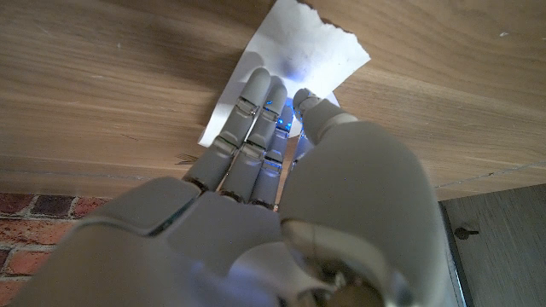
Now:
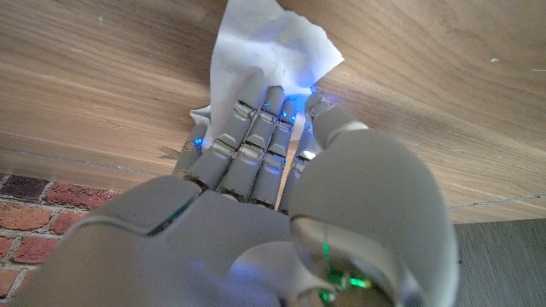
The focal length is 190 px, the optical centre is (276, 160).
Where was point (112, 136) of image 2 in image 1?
[130, 149]
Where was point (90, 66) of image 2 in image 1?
[110, 89]
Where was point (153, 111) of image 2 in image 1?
[168, 122]
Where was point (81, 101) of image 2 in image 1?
[101, 121]
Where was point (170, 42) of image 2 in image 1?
[183, 58]
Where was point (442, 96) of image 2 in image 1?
[451, 75]
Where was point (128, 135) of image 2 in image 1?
[145, 146]
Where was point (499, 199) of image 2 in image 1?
[515, 166]
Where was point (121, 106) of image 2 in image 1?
[138, 121]
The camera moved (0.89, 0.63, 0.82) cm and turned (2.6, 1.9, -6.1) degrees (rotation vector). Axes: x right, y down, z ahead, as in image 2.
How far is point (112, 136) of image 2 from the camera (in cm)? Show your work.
Same point in image 1: (130, 149)
Lens distortion: small
With the camera's turn undone = (130, 149) rotated by (-2.6, -1.9, 6.1) degrees = (122, 141)
Parallax in x = 122 - 112 = 10 px
Pixels from centre = 122 - 276 = -154 px
Depth = (focal length · move right - pixels from centre · move ahead) / parallax = (190 · 0.89 - (-154) · 0.82) / 10 = (169.1 - (-126.28)) / 10 = 295.38 / 10 = 29.5 cm
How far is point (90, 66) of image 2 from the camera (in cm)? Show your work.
Same point in image 1: (110, 89)
Lens distortion: small, but non-square pixels can throw off triangulation
Depth by eye ≈ 16.4 cm
